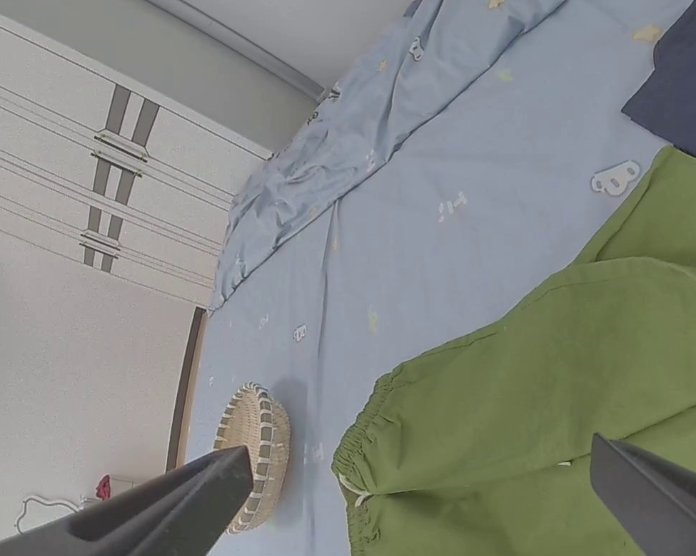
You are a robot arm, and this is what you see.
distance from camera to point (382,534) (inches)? 13.4 in.
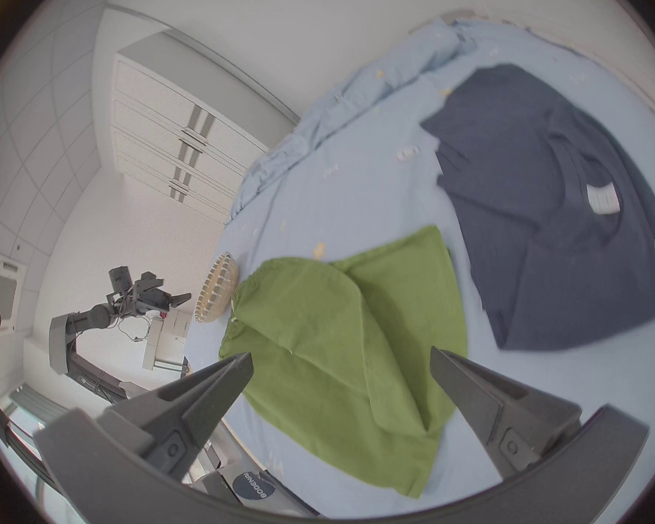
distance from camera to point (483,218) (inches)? 6.6 in.
